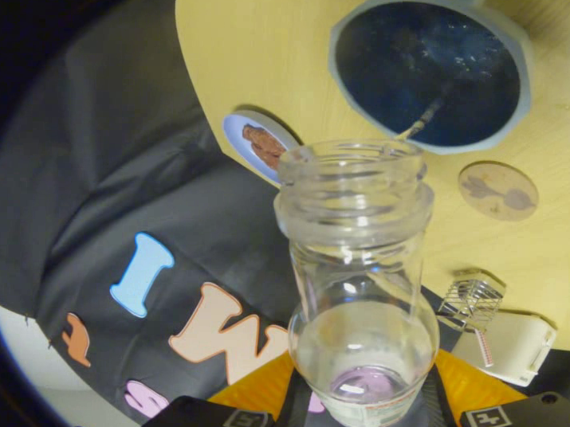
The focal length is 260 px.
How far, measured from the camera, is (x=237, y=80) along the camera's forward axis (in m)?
0.40

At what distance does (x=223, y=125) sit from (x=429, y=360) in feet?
1.78

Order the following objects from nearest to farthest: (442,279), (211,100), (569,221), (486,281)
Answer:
(569,221)
(486,281)
(442,279)
(211,100)

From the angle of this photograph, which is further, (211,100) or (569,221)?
(211,100)

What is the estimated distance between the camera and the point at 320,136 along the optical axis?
0.37 m

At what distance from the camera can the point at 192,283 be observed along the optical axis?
0.71 metres

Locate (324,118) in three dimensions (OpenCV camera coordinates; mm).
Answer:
(44, -149, 333)

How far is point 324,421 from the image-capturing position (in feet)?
1.80

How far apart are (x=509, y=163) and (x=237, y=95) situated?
0.44m

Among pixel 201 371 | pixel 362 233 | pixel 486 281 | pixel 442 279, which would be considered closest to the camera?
pixel 362 233

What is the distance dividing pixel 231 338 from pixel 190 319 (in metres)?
0.14

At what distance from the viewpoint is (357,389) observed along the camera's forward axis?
8.0 centimetres

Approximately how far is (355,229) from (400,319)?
48mm

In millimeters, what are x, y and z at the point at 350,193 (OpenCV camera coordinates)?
(17, -6, 68)

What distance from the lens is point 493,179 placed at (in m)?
0.20

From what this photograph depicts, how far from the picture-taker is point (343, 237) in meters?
0.07

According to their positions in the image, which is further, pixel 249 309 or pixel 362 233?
pixel 249 309

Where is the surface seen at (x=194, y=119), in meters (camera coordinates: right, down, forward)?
(-0.361, -0.400, 0.877)

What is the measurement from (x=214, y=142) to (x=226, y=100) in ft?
1.23

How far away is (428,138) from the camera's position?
111 mm

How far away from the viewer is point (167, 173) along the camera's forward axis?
2.715ft

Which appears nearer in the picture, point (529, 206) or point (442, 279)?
point (529, 206)

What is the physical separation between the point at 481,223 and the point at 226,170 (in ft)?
2.35
